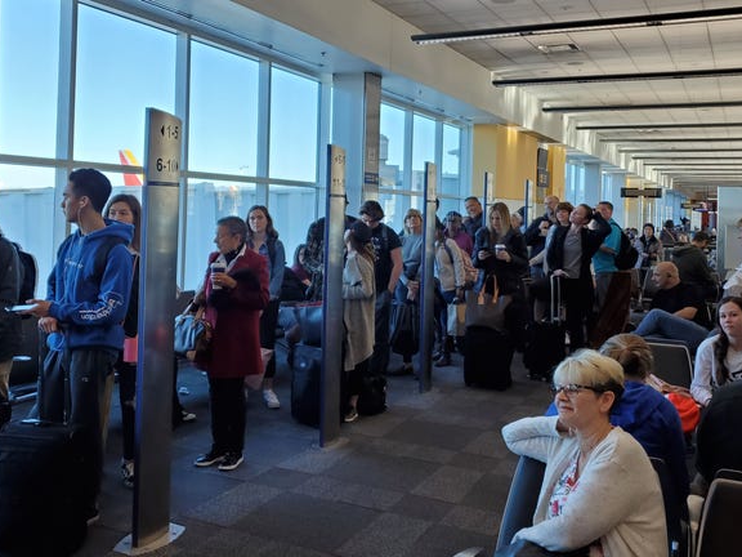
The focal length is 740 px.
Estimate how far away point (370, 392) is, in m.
5.336
